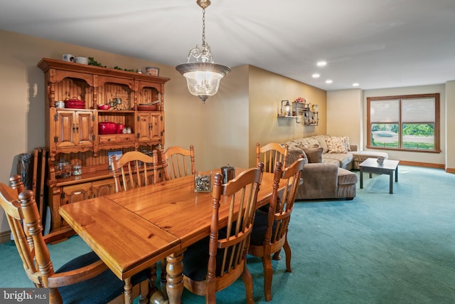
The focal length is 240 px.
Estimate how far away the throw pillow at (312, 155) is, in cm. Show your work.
Opposite edges: (302, 149), (323, 149)
Actual size ≈ 36.3 cm
Size in the image = 323 − 302 = 21 px
Depth = focal length × actual size / size in the image = 240 × 36.3 / 21 = 414.9 cm
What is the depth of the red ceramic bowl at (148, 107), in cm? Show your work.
Opposite edges: (136, 107), (157, 107)
Actual size ≈ 32.5 cm
Size in the image = 157 − 136 = 21 px
Depth = focal length × actual size / size in the image = 240 × 32.5 / 21 = 371.4 cm
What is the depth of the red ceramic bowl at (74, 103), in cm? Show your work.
Opposite edges: (64, 102), (85, 103)
Actual size ≈ 26.7 cm
Size in the image = √((85 − 64)² + (103 − 102)²) = 21 px
Depth = focal length × actual size / size in the image = 240 × 26.7 / 21 = 305.1 cm
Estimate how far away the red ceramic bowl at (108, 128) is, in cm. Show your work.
Opposite edges: (98, 128), (116, 128)
Actual size ≈ 26.4 cm
Size in the image = 116 − 98 = 18 px
Depth = focal length × actual size / size in the image = 240 × 26.4 / 18 = 352.0 cm
